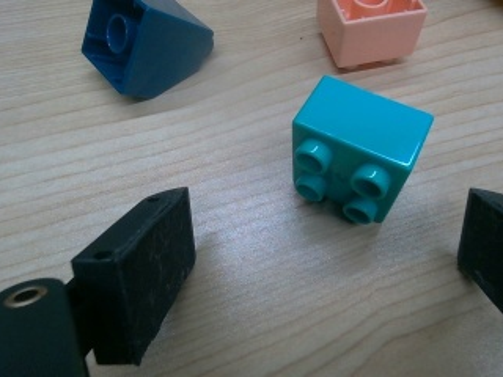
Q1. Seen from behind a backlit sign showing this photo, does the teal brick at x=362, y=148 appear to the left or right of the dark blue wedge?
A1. left

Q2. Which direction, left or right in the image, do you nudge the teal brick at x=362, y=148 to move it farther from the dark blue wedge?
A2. right

